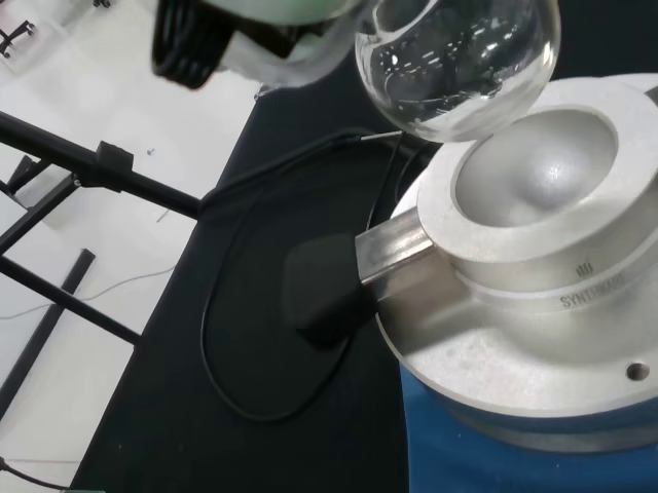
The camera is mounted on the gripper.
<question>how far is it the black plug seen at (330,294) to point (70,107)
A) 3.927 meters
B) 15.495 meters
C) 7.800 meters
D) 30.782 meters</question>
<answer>A) 3.927 meters</answer>
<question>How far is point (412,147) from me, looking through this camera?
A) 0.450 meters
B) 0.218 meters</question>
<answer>A) 0.450 meters</answer>
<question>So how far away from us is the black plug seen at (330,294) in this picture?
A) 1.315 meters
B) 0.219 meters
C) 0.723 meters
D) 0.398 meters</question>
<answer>B) 0.219 meters</answer>
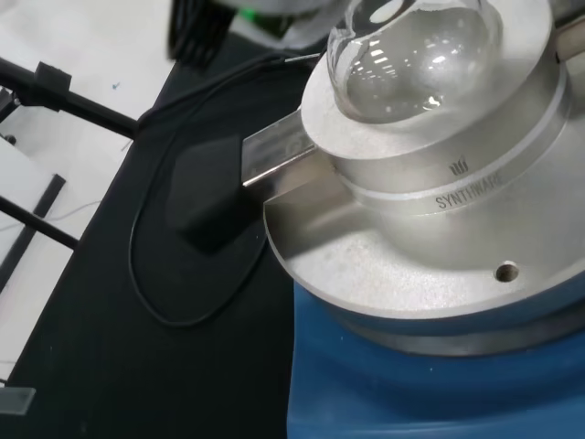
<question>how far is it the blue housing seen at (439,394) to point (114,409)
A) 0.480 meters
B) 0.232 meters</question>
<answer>B) 0.232 meters</answer>
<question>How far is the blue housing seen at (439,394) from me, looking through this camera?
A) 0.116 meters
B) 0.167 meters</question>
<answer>B) 0.167 meters</answer>
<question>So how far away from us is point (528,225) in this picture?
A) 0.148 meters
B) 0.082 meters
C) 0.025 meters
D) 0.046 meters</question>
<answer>A) 0.148 meters</answer>
